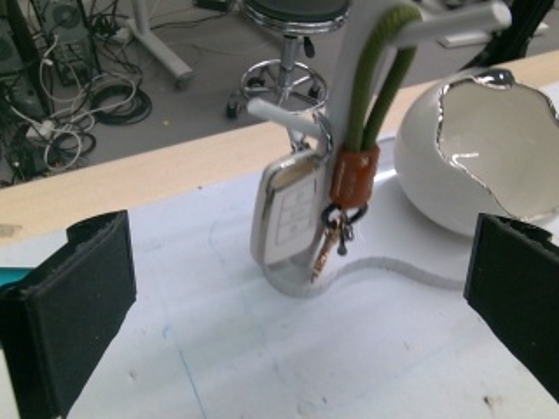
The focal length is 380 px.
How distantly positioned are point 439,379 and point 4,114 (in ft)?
4.834

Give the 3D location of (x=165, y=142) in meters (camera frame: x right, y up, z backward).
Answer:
(-0.402, 0.236, -1.312)

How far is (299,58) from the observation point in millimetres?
1615

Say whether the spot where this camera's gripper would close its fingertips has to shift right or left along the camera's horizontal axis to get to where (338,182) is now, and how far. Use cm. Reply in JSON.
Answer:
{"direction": "right", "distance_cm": 2.5}

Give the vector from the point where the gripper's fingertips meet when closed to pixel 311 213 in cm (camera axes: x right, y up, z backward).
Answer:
(1.3, 0.5, -9.9)

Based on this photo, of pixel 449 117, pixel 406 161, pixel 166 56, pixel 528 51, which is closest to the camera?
pixel 406 161

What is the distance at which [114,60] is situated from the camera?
1.581 metres

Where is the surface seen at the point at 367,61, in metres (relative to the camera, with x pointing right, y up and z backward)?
(0.034, 0.058, -0.150)

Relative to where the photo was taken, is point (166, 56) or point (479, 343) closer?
point (479, 343)

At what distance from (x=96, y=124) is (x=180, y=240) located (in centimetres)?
122.3

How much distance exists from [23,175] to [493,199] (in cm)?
126.9

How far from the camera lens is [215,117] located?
1422mm

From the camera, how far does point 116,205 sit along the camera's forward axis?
342mm

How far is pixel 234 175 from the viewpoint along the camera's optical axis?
1.256 feet

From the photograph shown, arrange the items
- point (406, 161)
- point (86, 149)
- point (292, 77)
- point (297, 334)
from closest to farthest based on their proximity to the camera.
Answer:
point (297, 334), point (406, 161), point (86, 149), point (292, 77)

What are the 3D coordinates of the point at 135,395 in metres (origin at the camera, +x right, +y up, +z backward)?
(-0.089, -0.115, -0.230)

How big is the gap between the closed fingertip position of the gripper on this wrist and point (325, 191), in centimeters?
9.8

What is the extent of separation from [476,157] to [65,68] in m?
1.508

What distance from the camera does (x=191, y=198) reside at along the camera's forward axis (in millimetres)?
333

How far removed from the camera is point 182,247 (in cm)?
30.0

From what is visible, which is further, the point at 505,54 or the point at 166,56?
the point at 166,56

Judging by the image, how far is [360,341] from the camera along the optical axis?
26.8 centimetres

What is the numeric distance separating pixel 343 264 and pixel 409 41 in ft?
0.598

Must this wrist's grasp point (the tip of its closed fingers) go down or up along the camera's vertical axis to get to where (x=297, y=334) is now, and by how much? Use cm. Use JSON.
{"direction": "down", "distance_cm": 8.0}

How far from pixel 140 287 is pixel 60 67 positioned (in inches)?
56.61

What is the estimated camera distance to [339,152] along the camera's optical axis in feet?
0.611

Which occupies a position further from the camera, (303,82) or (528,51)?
(528,51)
